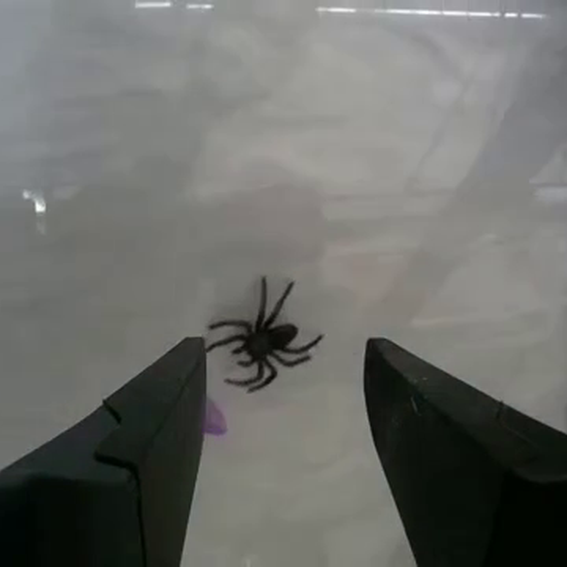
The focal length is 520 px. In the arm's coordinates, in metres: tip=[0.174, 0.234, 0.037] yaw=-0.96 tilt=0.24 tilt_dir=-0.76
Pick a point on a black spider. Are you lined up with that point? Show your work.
Black spider: at (263, 340)
Spot straight below the gripper: (253, 307)
Offset right in the picture ≈ 0.003 m
Offset up in the picture ≈ -0.010 m
Picture right, in the arm's axes = (cos(yaw), sin(yaw)) = (cos(-0.96), sin(-0.96)) = (0.574, -0.819)
Picture up, in the arm's axes = (-sin(yaw), cos(yaw)) = (0.819, 0.574)
Move = offset right × picture right + offset up × picture up = 0.003 × (0.574, -0.819) + (-0.010) × (0.819, 0.574) = (-0.006, -0.008) m
New position = tip + move = (0.174, 0.234) + (-0.006, -0.008) = (0.168, 0.226) m
Length of the move = √((-0.006)² + (-0.008)²) = 0.010 m
Lined up (within 0.02 m)? 0.010 < 0.02, so yes
